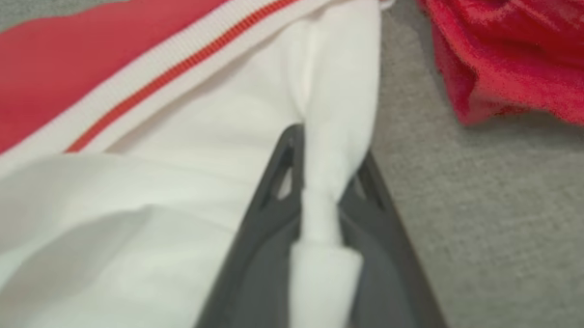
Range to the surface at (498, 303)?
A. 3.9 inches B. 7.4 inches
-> A.
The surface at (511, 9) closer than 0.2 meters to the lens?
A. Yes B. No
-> A.
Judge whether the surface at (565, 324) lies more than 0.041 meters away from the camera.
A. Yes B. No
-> A.
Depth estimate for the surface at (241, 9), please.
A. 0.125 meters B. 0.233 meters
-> A.
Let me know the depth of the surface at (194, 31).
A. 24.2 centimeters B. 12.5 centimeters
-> B.
